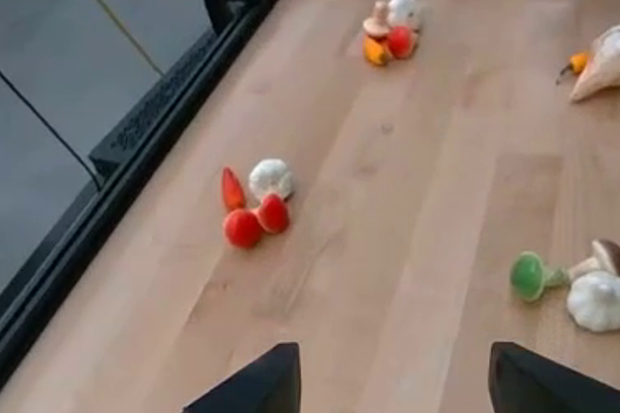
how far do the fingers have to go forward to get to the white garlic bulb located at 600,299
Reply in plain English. Along the gripper's pointing direction, the white garlic bulb located at 600,299 lies ahead of the fingertips by 19.0 cm.
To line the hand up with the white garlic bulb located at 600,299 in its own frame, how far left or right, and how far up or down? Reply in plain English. The in-plane displacement from the gripper axis to the white garlic bulb located at 600,299 amounts to 13.6 cm right and 5.9 cm down.
